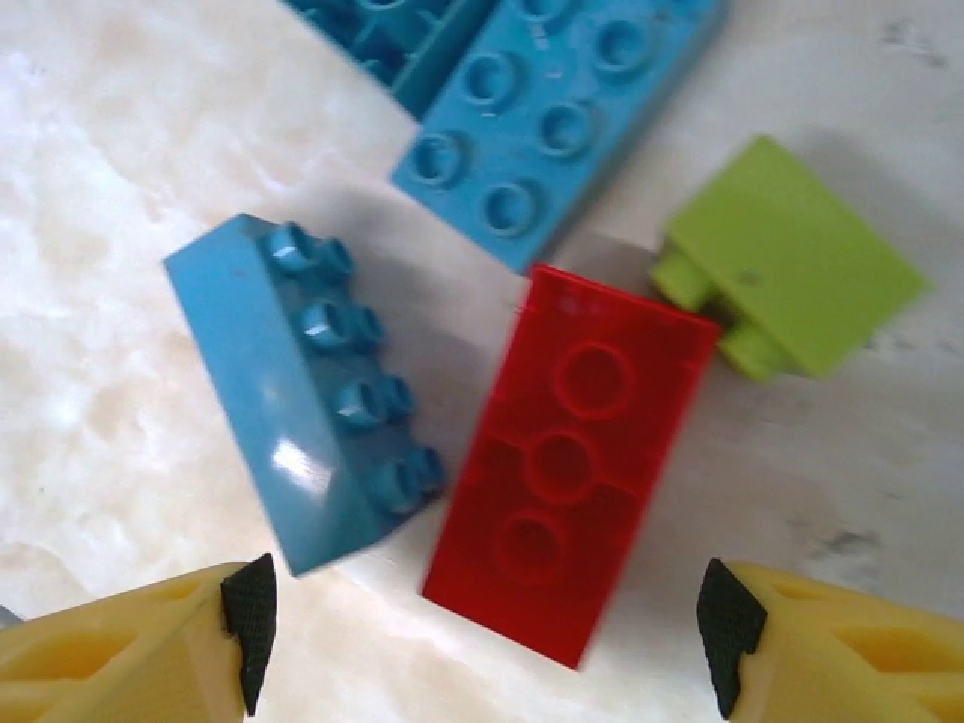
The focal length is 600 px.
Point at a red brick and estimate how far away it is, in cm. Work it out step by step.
Pixel: (573, 454)
Endpoints: (506, 637), (630, 294)
Size in pixels = √((630 - 506)² + (637 - 294)²) = 365 px
Physical size ≈ 6.5 cm
Distance = focal length × physical size / size in pixels = 600 × 6.5 / 365 = 10.7 cm
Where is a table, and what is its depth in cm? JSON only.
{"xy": [91, 181], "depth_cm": 15.1}
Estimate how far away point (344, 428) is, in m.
0.11
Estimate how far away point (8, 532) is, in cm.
16.2
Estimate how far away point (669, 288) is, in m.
0.10
